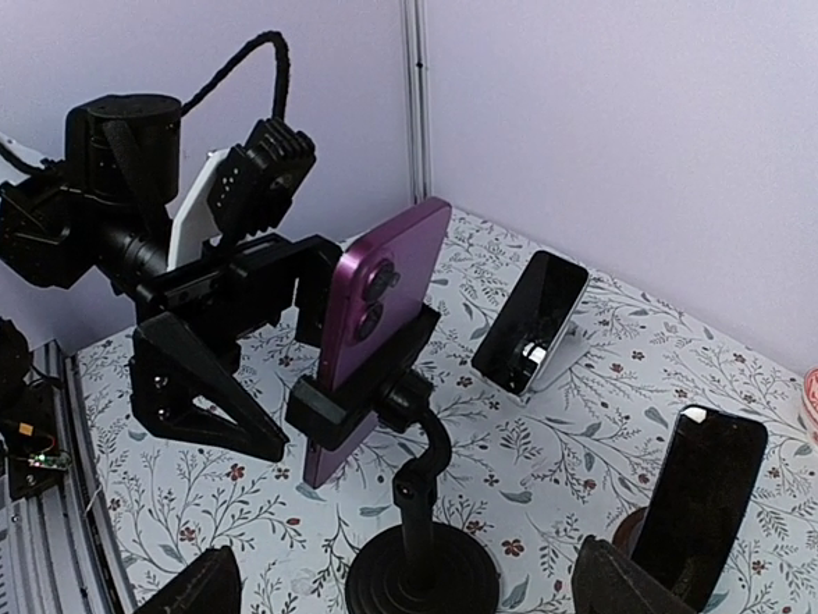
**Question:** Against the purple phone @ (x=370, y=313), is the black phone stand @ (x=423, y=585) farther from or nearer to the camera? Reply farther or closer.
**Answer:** farther

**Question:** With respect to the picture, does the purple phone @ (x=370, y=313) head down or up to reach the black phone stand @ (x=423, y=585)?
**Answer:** down

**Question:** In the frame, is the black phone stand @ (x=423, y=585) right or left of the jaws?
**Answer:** right

